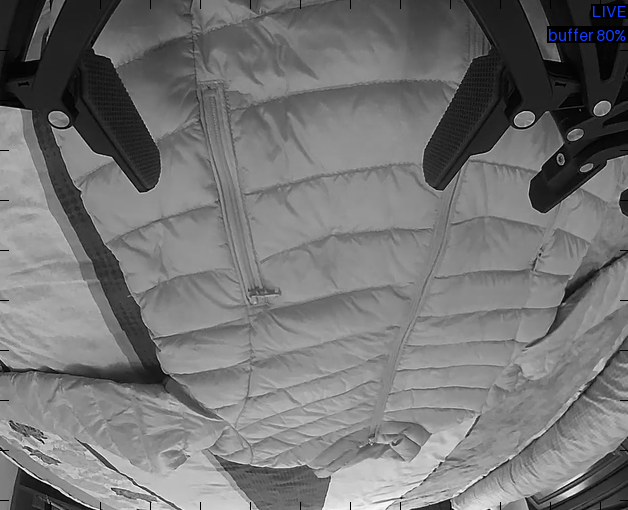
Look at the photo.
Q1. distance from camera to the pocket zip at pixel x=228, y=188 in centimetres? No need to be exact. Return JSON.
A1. {"result_cm": 16}

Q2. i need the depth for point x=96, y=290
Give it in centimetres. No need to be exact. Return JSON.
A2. {"result_cm": 21}

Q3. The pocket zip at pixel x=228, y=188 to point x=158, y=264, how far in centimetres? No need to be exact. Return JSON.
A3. {"result_cm": 7}

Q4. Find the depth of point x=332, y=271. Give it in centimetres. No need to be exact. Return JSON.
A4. {"result_cm": 21}

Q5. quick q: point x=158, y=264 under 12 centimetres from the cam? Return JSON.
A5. {"result": false}

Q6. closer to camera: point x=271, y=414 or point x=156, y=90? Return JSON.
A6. {"result": "point x=156, y=90"}

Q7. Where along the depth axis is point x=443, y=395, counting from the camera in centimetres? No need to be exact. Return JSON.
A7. {"result_cm": 36}

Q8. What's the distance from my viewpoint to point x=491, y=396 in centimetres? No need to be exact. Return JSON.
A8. {"result_cm": 38}

